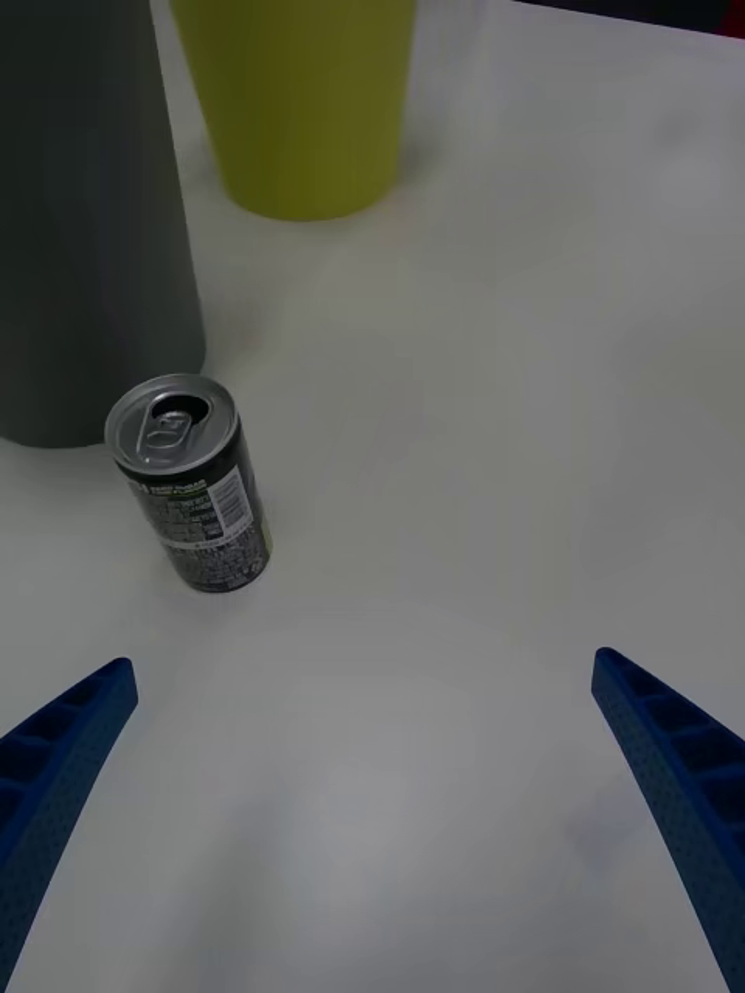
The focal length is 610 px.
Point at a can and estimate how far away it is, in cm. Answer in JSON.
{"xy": [187, 456], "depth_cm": 23.5}
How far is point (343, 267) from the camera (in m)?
0.470
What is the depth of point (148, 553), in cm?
32.8
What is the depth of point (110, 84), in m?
0.248
